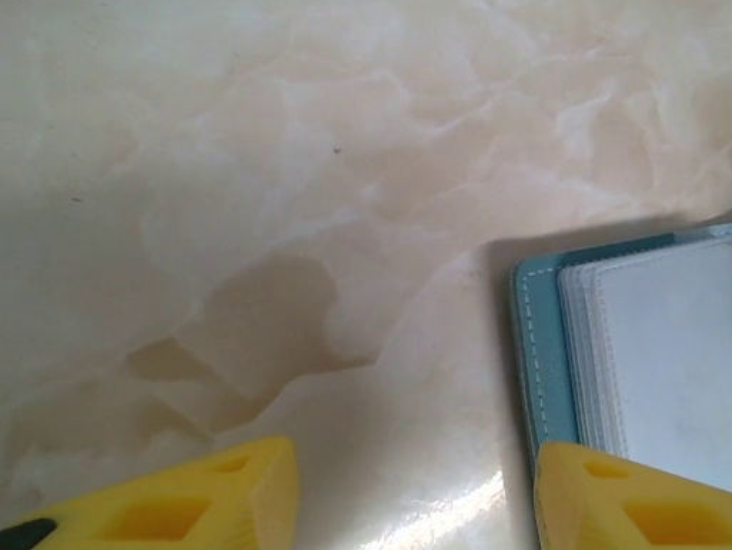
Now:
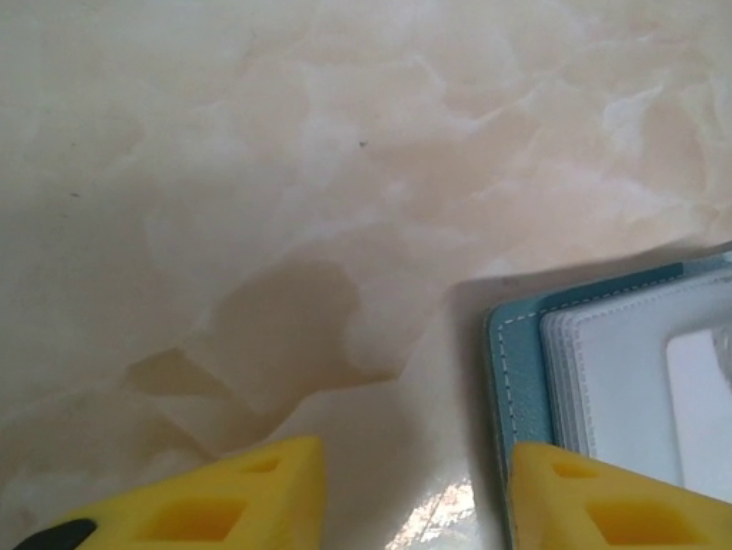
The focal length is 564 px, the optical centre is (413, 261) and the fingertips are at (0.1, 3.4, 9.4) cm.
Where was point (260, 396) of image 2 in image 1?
[248, 381]
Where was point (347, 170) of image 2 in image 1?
[323, 175]
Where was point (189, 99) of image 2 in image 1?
[177, 113]
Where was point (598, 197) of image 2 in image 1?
[555, 196]
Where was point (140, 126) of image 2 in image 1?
[134, 138]
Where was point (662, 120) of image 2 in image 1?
[610, 126]
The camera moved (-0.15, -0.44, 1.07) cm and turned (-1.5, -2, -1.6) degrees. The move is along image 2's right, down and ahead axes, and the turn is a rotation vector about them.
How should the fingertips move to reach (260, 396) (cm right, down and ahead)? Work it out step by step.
In image 1: (248, 381)
Lens distortion: small
Without the rotation = (248, 381) rotated by (1.5, 2, 1.6) degrees = (267, 360)
Shift in y = 360 - 396 = -36 px
Pixels from centre = 360 - 261 = 99 px
Depth = (focal length · move down - pixels from centre · move ahead) / shift = (564 · (-0.44) - 99 · 1.07) / (-36) = (-248.16 - 105.93) / (-36) = -354.09 / (-36) = 9.8 cm
Right of the camera = (x - centre x) · depth / focal length = (260 - 413) · 9.8 / 564 = -2.7 cm
Down from the camera = (y - centre y) · depth / focal length = (396 - 261) · 9.8 / 564 = 2.3 cm
From the fingertips = (right, down, depth) - fingertips = (-2.7, 2.3, 9.8) - (0.1, 3.4, 9.4) = (-2.8, -1.1, 0.4) cm
Between the fingers? maybe
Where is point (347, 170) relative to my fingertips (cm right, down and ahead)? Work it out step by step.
In image 1: (323, 175)
Lens distortion: small, but the parallax is too slight for a reliable depth
Depth by eye ≈ 10.4 cm
Right of the camera = (x - centre x) · depth / focal length = (347 - 413) · 10.4 / 564 = -1.2 cm
Down from the camera = (y - centre y) · depth / focal length = (170 - 261) · 10.4 / 564 = -1.7 cm
From the fingertips = (right, down, depth) - fingertips = (-1.2, -1.7, 10.4) - (0.1, 3.4, 9.4) = (-1.3, -5.1, 1.0) cm
Between the fingers? no
